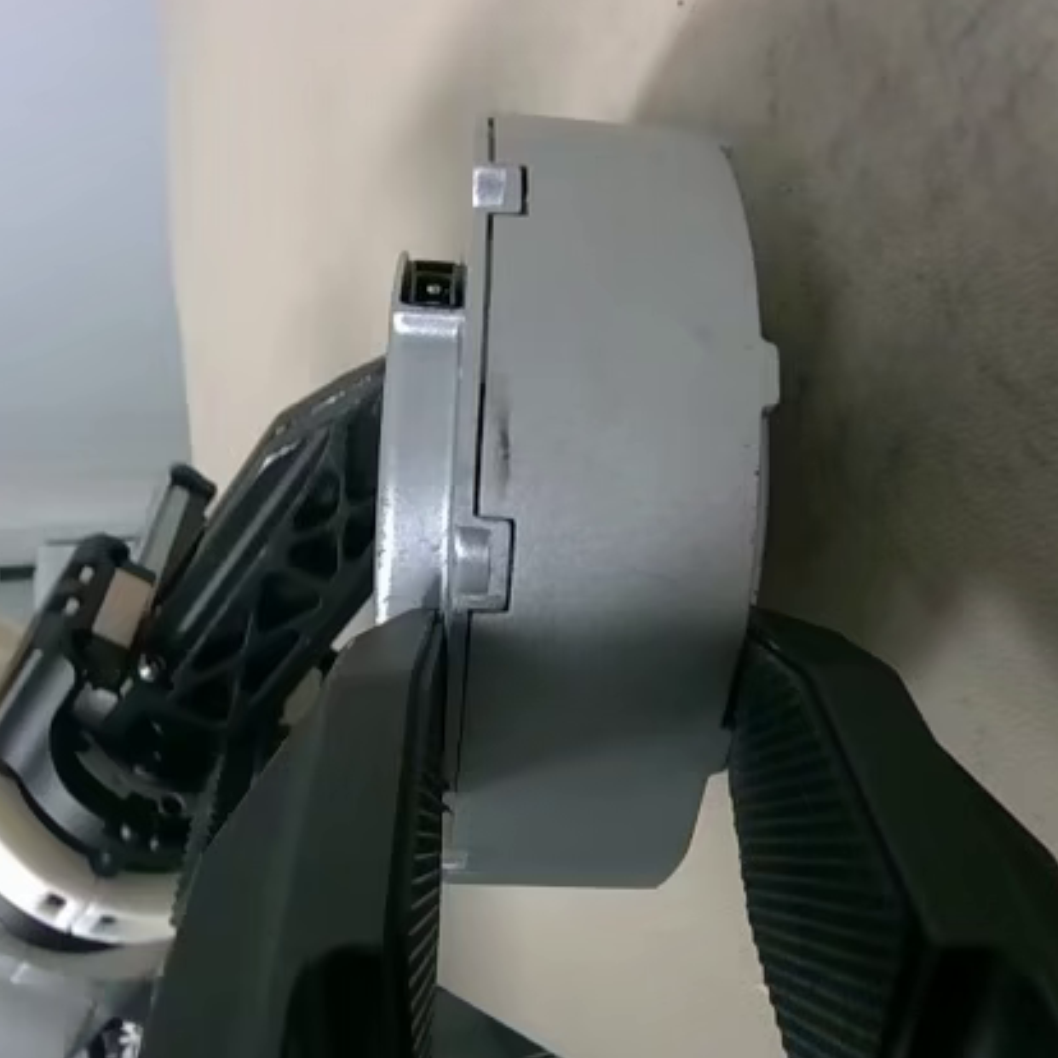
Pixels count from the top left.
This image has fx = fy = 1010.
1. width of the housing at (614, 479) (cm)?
2.5 centimetres.
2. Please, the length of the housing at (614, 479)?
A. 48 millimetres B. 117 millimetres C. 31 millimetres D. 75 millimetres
D
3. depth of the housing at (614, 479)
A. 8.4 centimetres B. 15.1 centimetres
A
